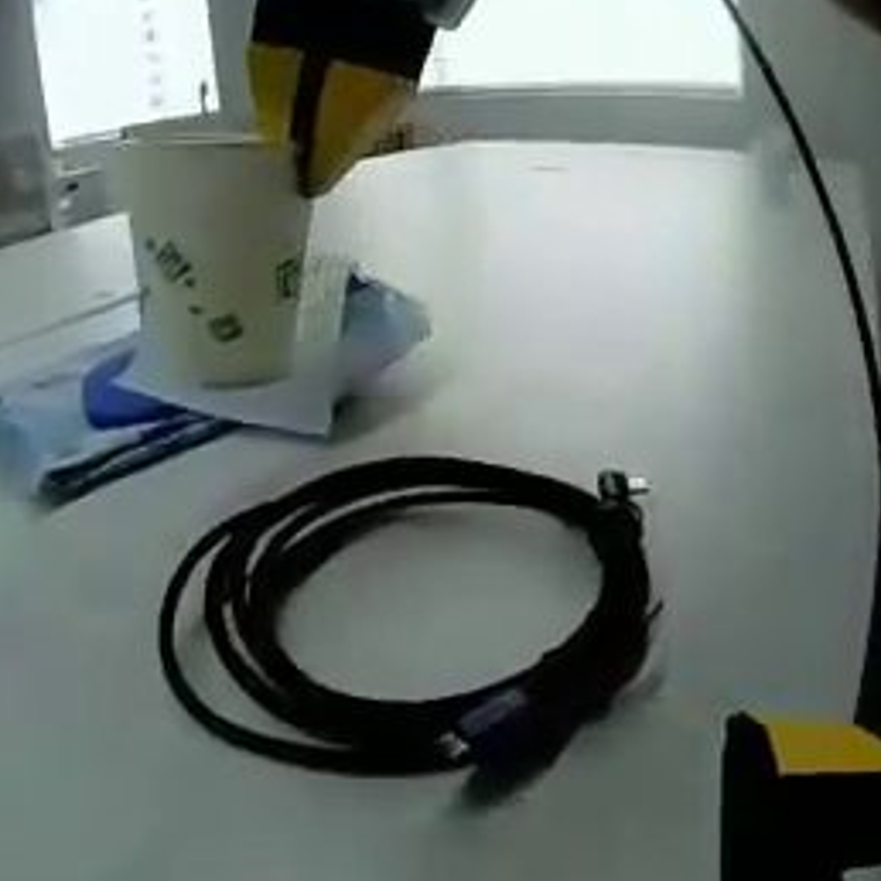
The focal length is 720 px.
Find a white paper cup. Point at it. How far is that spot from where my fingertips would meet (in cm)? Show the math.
Where the fingertips would meet: at (328, 661), depth ~ 12.4 cm
White paper cup: at (220, 213), depth ~ 21.5 cm
Ahead = object depth - fingertip depth = 21.5 - 12.4 = 9.1 cm
Right of the fingertips ~ -3.5 cm
Down from the fingertips ~ -10.3 cm
Straight-line distance = sqrt(ahead**2 + right**2 + down**2) = sqrt(9.1**2 + (-3.5)**2 + (-10.3)**2) = 14.2 cm
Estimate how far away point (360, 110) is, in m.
0.204
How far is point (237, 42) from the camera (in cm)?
320.2
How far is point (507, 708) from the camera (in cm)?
14.7
